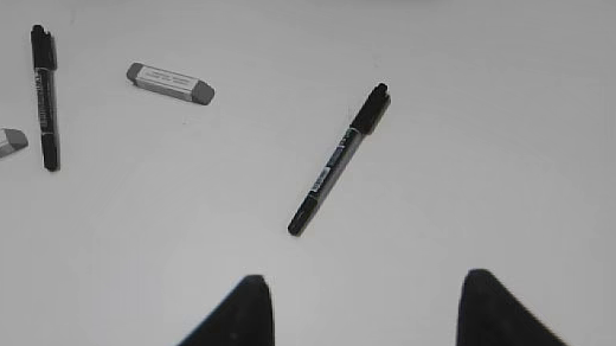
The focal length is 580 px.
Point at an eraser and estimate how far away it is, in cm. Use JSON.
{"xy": [154, 79], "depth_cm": 43.8}
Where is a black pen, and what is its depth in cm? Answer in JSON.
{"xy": [363, 125], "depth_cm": 42.2}
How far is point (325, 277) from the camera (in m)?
0.371
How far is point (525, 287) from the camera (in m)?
0.370
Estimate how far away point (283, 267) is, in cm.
37.4
